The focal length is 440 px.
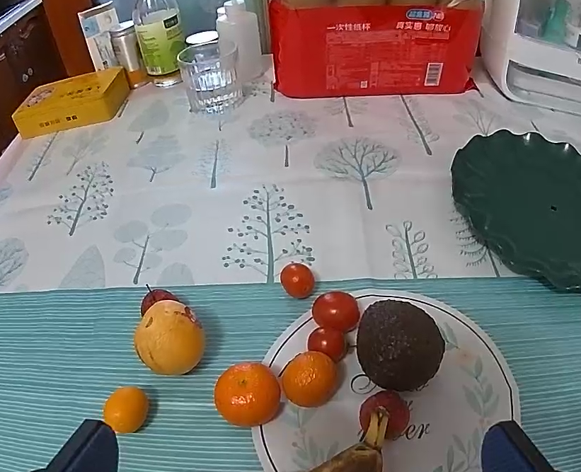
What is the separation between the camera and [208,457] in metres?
0.27

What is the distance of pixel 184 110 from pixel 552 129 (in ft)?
1.73

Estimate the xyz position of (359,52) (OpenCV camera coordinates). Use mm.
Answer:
(89, -244, 531)

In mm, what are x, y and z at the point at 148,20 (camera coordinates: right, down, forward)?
(-215, -340, 590)

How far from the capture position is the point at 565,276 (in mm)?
335

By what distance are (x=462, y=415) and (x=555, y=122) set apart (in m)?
0.49

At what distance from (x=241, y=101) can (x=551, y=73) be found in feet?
1.50

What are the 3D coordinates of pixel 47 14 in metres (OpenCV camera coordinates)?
(-0.435, -0.423, 0.632)

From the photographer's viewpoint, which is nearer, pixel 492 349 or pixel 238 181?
pixel 492 349

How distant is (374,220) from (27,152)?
20.92 inches

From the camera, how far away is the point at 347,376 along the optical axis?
31.1cm

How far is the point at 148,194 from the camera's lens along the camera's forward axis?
47.4 cm

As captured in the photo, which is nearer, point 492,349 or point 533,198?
point 492,349

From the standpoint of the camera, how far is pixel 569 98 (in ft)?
1.83

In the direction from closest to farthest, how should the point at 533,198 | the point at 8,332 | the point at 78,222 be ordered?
the point at 8,332 → the point at 533,198 → the point at 78,222

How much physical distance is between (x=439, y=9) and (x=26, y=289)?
1.912 ft

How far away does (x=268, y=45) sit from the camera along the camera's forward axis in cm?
68.6

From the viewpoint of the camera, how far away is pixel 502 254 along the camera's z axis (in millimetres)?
354

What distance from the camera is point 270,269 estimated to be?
1.271 feet

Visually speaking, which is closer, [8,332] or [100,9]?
[8,332]

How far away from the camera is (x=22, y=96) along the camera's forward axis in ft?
5.26

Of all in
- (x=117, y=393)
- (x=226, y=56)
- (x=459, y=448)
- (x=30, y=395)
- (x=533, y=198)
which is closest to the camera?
(x=459, y=448)

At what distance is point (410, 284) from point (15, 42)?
6.505ft
